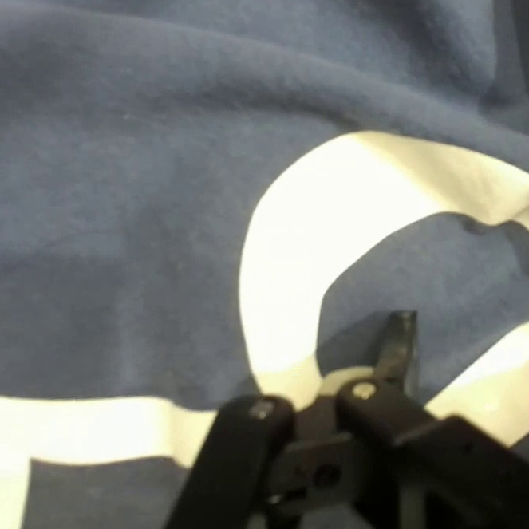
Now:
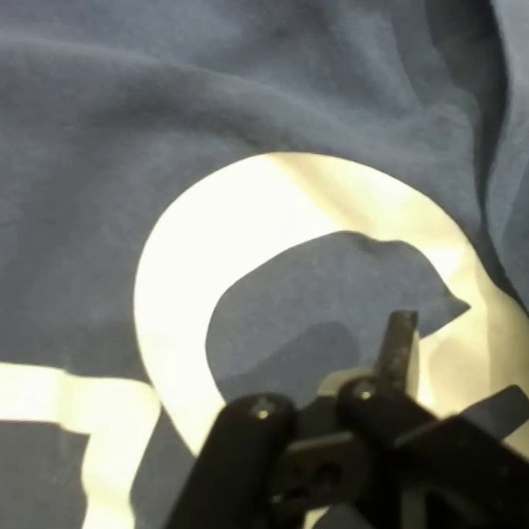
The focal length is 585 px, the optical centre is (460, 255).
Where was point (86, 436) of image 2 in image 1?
hidden
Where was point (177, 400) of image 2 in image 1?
hidden
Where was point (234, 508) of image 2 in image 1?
on the gripper
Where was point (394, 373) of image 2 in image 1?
on the gripper
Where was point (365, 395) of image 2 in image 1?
on the gripper
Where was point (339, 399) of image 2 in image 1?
on the gripper
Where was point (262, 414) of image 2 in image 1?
on the gripper
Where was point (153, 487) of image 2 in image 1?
hidden
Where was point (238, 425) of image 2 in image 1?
on the gripper
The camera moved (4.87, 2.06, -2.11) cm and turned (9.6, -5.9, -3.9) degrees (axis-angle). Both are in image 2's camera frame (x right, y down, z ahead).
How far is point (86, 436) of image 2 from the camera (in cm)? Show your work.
Same point in image 1: hidden, so can't triangulate
Estimated depth ≈ 16.1 cm
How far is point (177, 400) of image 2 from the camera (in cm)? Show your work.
Same point in image 1: hidden, so can't triangulate
Estimated depth ≈ 16.9 cm
